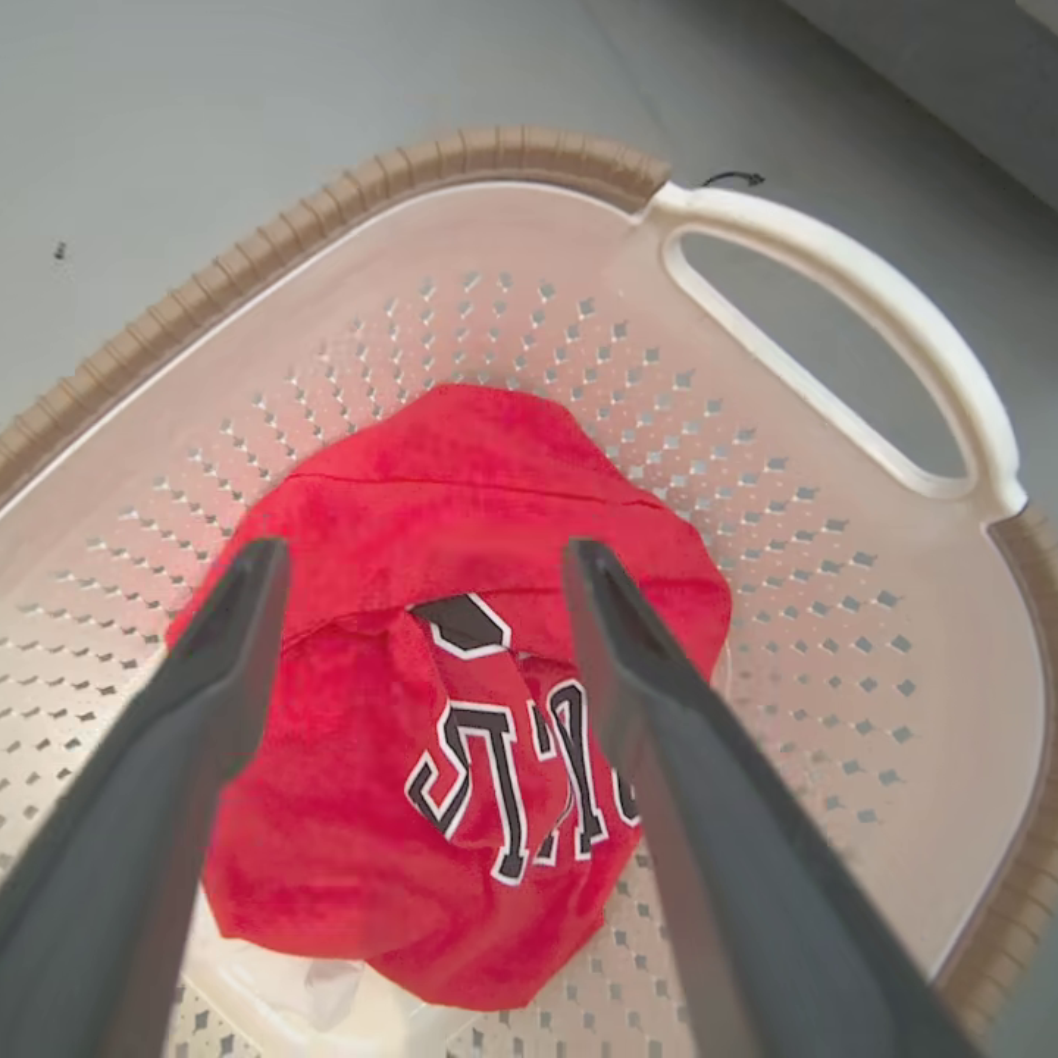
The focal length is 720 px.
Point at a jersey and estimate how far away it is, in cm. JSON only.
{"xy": [453, 501], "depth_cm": 25.0}
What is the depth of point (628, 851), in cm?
25.0
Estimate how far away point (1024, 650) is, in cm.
16.5
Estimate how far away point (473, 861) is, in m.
0.224
